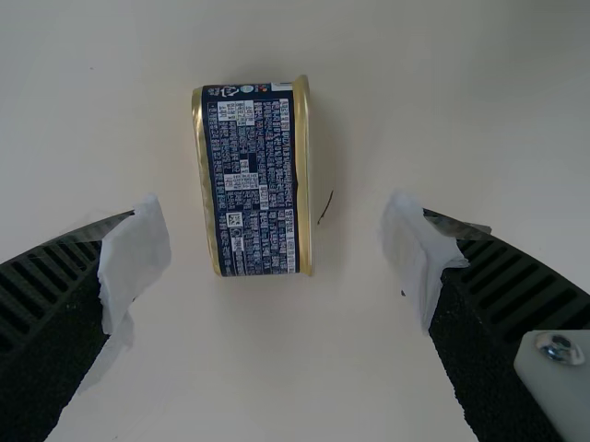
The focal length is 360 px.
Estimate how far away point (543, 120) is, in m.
0.23
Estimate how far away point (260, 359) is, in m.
0.26
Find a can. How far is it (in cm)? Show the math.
Location: (251, 126)
Edge pixels: (250, 84), (253, 273)
Size in pixels = √((253 − 250)² + (273 − 84)²) = 189 px
Actual size ≈ 9.0 cm
Distance = focal length × actual size / size in pixels = 360 × 9.0 / 189 = 17.1 cm
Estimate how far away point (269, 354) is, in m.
0.26
